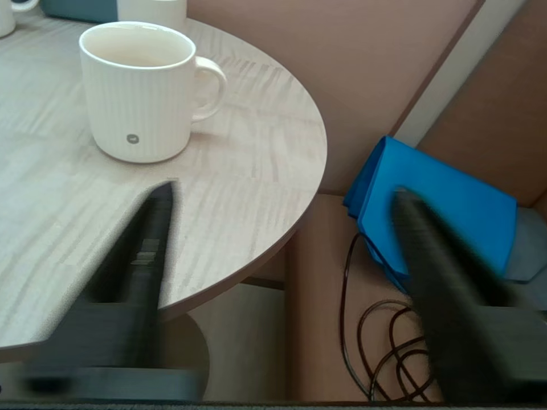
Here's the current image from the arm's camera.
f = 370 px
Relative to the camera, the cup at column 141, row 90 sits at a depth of 262 millimeters.
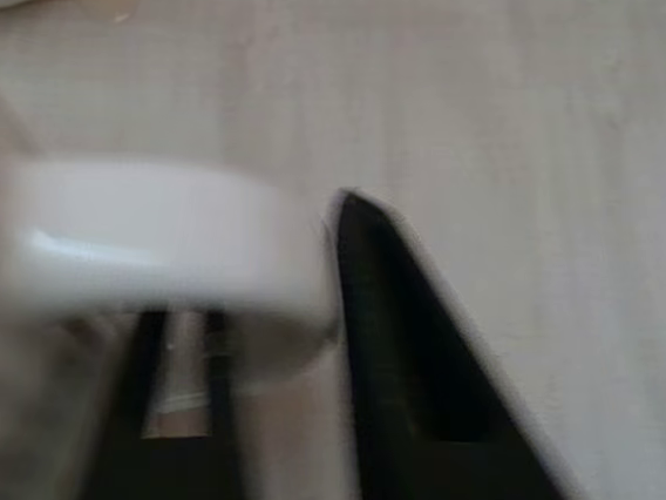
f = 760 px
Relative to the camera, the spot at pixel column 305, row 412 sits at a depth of 149 millimeters.
